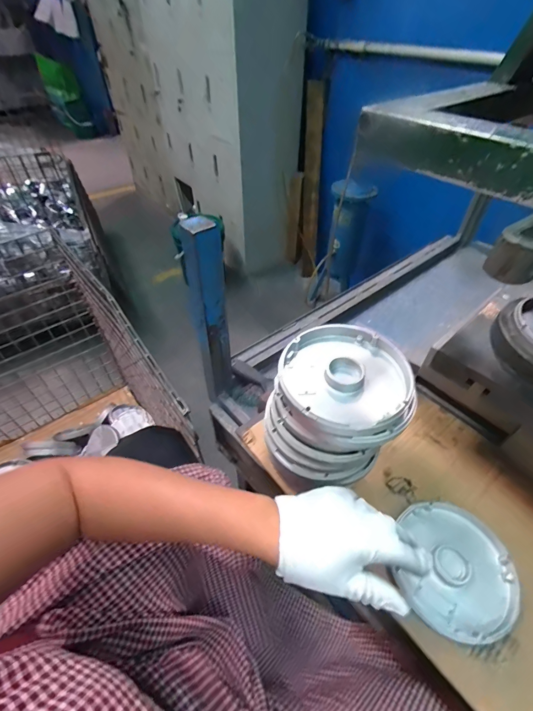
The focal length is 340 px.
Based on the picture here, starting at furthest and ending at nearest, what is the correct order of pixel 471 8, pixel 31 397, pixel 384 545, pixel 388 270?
pixel 471 8, pixel 31 397, pixel 388 270, pixel 384 545

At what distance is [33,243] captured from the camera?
56.44 inches

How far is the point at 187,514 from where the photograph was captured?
0.317 m

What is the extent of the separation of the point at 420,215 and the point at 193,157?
4.772 ft

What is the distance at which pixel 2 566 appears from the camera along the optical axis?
24.7 cm

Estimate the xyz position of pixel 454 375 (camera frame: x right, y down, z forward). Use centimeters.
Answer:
(23.7, 2.5, 43.1)

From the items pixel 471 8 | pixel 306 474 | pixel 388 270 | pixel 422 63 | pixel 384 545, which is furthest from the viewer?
pixel 422 63

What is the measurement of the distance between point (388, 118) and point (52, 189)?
1998 mm

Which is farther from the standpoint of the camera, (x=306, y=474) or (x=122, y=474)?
(x=306, y=474)

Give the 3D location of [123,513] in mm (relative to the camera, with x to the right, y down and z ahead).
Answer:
(-128, 142, 307)

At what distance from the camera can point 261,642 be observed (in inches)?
22.25

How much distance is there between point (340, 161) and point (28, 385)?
5.959ft

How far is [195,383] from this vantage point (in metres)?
1.415

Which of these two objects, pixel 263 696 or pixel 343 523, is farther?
pixel 263 696

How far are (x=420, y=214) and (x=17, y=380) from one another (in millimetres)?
1871

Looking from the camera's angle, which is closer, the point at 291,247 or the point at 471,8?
the point at 471,8

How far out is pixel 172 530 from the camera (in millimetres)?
316

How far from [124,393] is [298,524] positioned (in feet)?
4.057

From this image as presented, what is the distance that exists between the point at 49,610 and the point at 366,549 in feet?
1.115

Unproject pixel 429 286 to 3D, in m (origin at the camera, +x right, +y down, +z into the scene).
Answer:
(0.511, -0.218, 1.071)

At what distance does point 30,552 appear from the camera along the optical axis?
0.865ft

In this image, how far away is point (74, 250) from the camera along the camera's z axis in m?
1.536

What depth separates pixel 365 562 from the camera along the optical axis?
0.296 m
